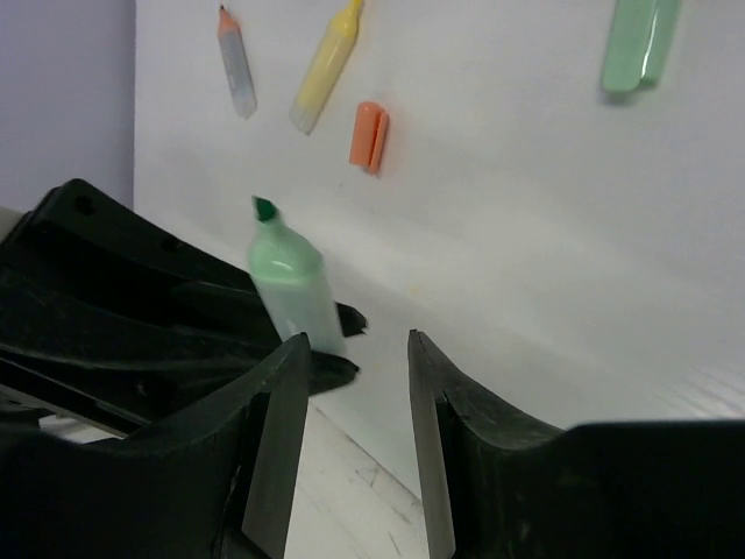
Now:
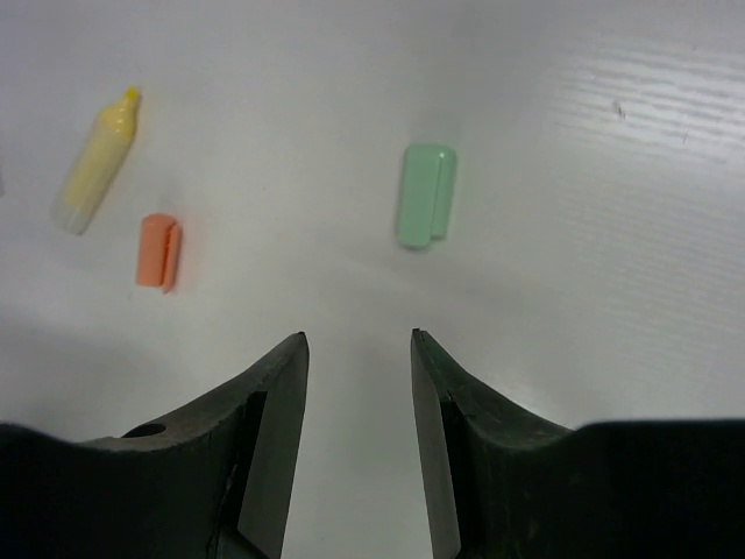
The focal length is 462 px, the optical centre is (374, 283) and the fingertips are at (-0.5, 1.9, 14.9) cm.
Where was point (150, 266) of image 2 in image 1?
[361, 146]
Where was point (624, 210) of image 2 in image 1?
out of view
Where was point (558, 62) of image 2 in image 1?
out of view
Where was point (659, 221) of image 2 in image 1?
out of view
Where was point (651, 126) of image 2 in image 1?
out of view
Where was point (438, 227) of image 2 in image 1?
[651, 69]
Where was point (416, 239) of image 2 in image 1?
[621, 82]
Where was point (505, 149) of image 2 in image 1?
out of view
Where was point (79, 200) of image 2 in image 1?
[310, 101]
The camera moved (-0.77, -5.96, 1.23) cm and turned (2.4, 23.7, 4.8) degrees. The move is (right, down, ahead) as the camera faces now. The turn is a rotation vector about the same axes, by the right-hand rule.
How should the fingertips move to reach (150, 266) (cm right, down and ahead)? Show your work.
Same point in image 1: (361, 146)
Lens distortion: small
With the camera's turn undone = (361, 146) rotated by (-2.4, -23.7, -4.8) degrees = (145, 164)
Disparity in y = 164 - 266 = -102 px
Pixels from centre = 164 - 283 = -119 px
Depth = (focal length · move down - pixels from centre · move ahead) / disparity = (462 · (-5.96) - (-119) · 1.23) / (-102) = (-2753.52 - (-146.37)) / (-102) = -2607.15 / (-102) = 25.6 cm
Right of the camera = (x - centre x) · depth / focal length = (150 - 374) · 25.6 / 462 = -12.4 cm
Down from the camera = (y - centre y) · depth / focal length = (266 - 283) · 25.6 / 462 = -0.9 cm
From the fingertips = (right, down, depth) - fingertips = (-12.4, -0.9, 25.6) - (-0.5, 1.9, 14.9) = (-11.9, -2.8, 10.7) cm
Is that point where the fingertips would close? no
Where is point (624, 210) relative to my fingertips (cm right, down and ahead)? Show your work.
Same point in image 1: out of view, so can't triangulate
Estimated depth ≈ 18.6 cm
Right of the camera = (x - centre x) · depth / focal length = (624 - 374) · 18.6 / 462 = 10.1 cm
Down from the camera = (y - centre y) · depth / focal length = (210 - 283) · 18.6 / 462 = -2.9 cm
From the fingertips = (right, down, depth) - fingertips = (10.1, -2.9, 18.6) - (-0.5, 1.9, 14.9) = (10.6, -4.8, 3.7) cm
Is that point where the fingertips would close? no
